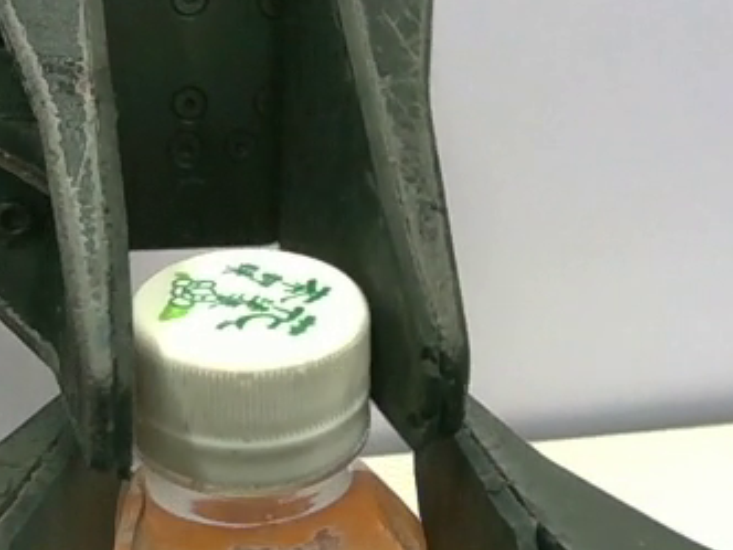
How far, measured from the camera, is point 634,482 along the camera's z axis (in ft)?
2.779

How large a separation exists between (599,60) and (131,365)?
1.968ft

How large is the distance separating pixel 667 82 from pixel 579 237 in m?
0.136

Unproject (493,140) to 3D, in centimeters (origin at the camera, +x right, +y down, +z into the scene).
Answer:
(8.8, -9.5, 68.5)

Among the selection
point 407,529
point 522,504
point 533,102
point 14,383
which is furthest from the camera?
point 14,383

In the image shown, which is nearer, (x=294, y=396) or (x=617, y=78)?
(x=294, y=396)

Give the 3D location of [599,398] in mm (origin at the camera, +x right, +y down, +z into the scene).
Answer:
(205, 110, 872)

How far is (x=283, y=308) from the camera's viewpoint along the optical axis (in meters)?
0.113

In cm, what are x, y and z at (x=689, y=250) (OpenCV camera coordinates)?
(25.3, -1.9, 77.7)

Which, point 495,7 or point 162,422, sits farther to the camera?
point 495,7

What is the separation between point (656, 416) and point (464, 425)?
0.824 metres

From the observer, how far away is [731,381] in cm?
88.0

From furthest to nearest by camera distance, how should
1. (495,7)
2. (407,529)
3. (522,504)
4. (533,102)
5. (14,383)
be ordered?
1. (14,383)
2. (533,102)
3. (495,7)
4. (407,529)
5. (522,504)

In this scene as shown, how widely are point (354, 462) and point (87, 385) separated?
36mm

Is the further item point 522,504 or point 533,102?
point 533,102

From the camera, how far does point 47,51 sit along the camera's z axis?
11.5 cm

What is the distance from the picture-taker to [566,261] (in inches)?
30.17

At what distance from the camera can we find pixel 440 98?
2.162 feet

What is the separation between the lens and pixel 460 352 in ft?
0.374

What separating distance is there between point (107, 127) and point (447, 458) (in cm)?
5.8

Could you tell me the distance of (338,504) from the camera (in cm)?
11.9

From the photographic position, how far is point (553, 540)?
0.085m

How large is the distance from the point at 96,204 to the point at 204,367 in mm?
23
